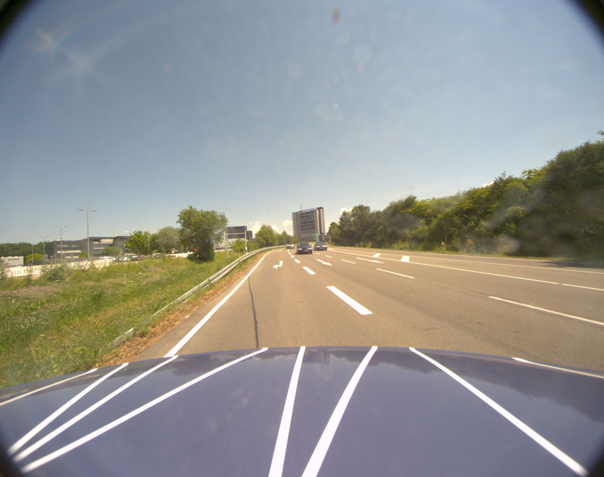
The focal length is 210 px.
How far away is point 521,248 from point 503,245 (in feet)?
5.77

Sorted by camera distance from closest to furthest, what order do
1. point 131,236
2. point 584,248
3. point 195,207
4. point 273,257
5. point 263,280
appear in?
point 263,280, point 584,248, point 273,257, point 195,207, point 131,236

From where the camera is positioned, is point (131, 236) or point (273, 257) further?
point (131, 236)

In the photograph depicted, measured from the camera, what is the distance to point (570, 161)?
45.9ft

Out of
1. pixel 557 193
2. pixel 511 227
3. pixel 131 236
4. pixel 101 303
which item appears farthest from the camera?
pixel 131 236

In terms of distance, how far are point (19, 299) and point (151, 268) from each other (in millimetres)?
10505

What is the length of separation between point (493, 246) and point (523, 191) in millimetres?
5010

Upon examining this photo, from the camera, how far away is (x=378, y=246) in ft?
122

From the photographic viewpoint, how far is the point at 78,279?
12.7 metres

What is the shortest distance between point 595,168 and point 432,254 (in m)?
11.3

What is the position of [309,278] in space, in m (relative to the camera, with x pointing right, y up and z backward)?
(0.28, -1.71, -9.63)

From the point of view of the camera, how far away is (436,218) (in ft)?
92.1

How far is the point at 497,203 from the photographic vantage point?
797 inches

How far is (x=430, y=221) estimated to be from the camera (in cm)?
2806

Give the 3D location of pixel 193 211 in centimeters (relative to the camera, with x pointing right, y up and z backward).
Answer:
(-1462, 388, -2832)

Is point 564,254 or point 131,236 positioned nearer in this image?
point 564,254

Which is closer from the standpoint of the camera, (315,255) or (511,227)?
(511,227)

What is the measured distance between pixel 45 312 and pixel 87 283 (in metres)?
11.1

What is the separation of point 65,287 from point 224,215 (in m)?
21.1

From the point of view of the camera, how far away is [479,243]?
770 inches

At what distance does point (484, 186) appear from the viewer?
2459 centimetres

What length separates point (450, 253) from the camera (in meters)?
21.1

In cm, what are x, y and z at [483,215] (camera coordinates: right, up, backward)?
(1912, 269, -2253)
